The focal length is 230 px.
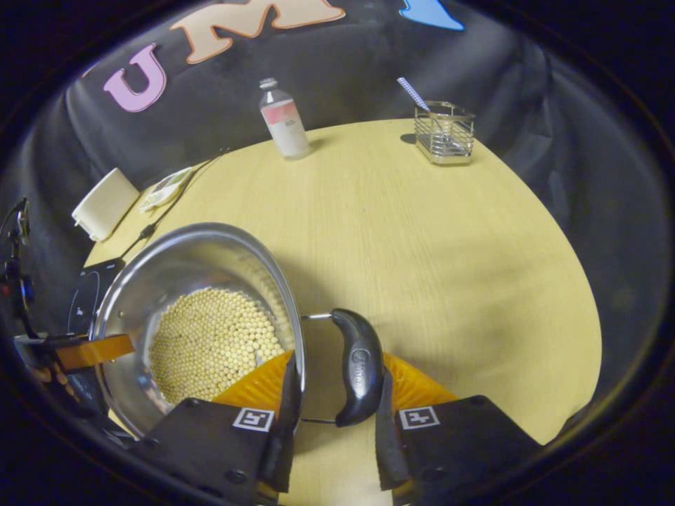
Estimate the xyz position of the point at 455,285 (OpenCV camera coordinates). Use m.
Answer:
(0.111, 0.034, 0.192)

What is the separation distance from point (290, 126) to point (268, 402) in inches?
16.74

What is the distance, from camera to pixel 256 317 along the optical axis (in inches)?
7.97

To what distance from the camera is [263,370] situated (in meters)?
0.11

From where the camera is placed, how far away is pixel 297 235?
0.901 feet

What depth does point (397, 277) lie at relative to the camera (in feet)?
0.69

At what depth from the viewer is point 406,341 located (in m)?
0.17

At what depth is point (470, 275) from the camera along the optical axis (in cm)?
19.4

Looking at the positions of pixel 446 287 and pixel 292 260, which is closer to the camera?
pixel 446 287

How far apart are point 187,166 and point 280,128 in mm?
469

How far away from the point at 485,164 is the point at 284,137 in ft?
1.17

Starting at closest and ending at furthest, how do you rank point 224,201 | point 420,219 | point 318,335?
point 318,335, point 420,219, point 224,201

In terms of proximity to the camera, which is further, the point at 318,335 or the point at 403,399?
the point at 318,335

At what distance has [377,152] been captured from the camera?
1.210ft

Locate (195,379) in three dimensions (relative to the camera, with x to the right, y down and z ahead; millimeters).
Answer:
(-147, 148, 167)

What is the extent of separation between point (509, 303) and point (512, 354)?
5.6 centimetres

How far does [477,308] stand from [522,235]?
0.424ft

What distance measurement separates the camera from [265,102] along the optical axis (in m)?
0.30

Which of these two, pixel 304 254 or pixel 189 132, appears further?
pixel 189 132

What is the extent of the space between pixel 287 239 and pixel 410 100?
500mm

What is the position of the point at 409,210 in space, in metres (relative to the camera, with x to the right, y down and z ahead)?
(0.088, -0.059, 0.264)

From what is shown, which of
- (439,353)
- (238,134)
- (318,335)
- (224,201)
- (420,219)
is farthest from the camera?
(238,134)

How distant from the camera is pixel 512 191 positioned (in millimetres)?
251
